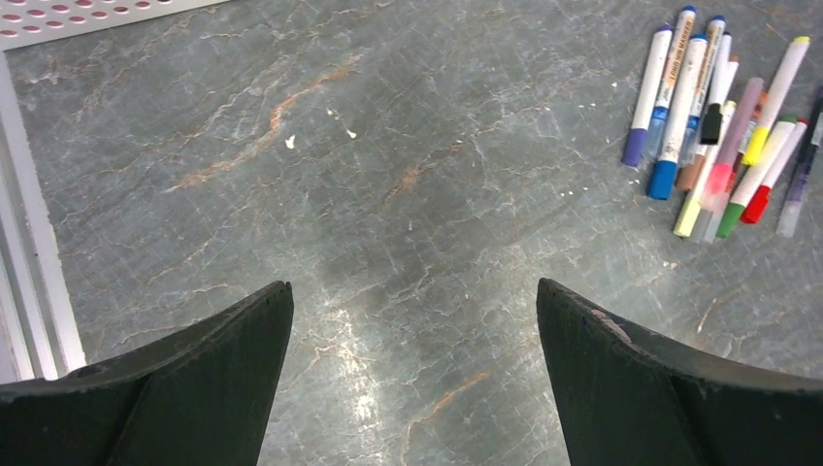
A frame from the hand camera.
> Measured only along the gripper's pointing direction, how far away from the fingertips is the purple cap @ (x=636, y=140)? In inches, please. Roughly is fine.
Roughly 8 inches.
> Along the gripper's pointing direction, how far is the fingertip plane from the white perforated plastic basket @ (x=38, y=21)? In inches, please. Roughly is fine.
8 inches along the approach axis.
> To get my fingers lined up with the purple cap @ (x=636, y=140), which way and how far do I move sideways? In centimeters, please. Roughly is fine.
About 18 centimeters to the right, I think.
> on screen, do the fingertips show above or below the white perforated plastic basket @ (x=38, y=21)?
The fingertips appear below the white perforated plastic basket @ (x=38, y=21) in the image.
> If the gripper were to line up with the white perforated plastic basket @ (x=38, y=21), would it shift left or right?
Pretty sure it's left.
